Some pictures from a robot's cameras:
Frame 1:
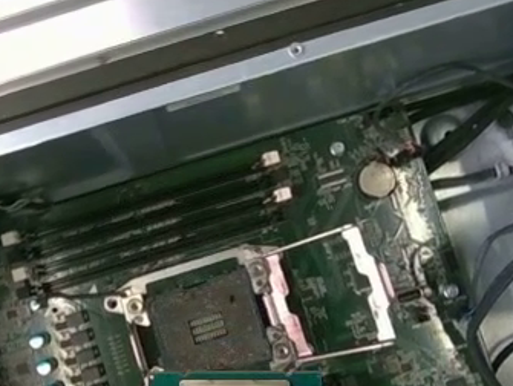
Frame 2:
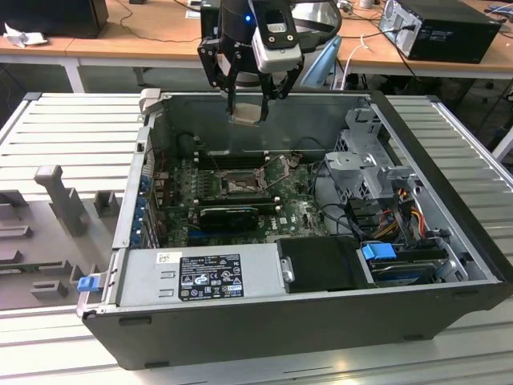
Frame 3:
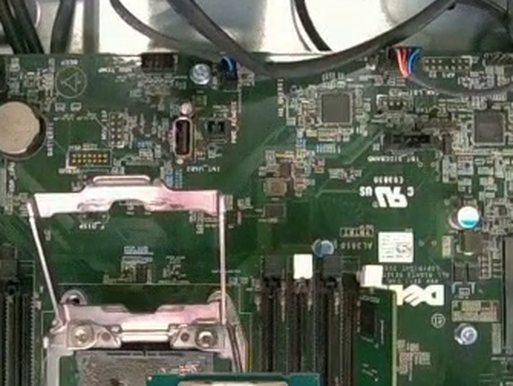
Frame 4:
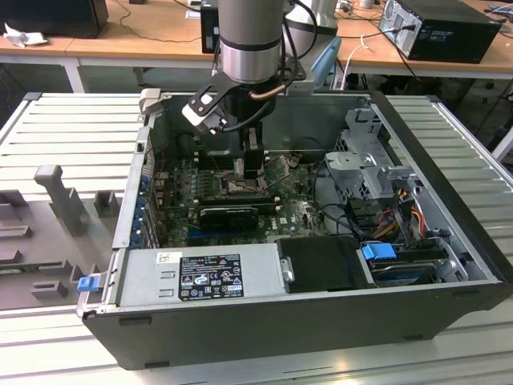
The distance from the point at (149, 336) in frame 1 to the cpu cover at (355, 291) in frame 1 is 11.7 centimetres.
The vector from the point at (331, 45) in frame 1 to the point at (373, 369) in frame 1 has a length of 20.1 centimetres.
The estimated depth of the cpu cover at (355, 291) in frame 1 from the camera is 34.1 centimetres.
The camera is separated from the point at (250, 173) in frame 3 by 23.4 centimetres.
